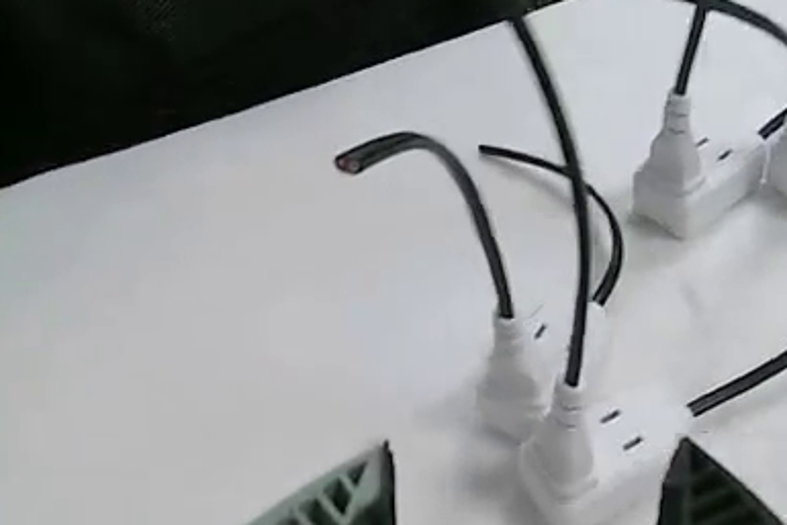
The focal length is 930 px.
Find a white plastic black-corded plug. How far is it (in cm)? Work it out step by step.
Location: (687, 180)
Edge pixels: (650, 149), (741, 200)
Size in the image = √((741 - 650)² + (200 - 149)²) = 104 px
Physical size ≈ 3.6 cm
Depth = focal length × physical size / size in the image = 930 × 3.6 / 104 = 32.2 cm
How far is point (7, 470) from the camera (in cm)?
29.4
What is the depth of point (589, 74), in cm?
36.1
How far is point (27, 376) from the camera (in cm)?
31.4
